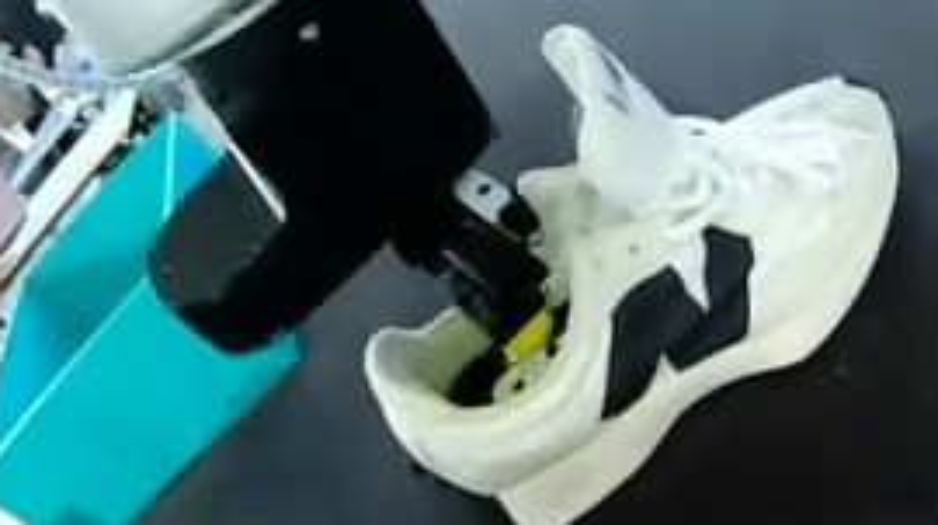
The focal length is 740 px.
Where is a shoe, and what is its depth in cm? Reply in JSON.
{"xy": [710, 248], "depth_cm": 31.0}
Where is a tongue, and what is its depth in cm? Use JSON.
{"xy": [627, 137], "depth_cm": 27.9}
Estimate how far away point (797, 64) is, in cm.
45.9
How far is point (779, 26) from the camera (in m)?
0.493
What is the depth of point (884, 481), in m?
0.275
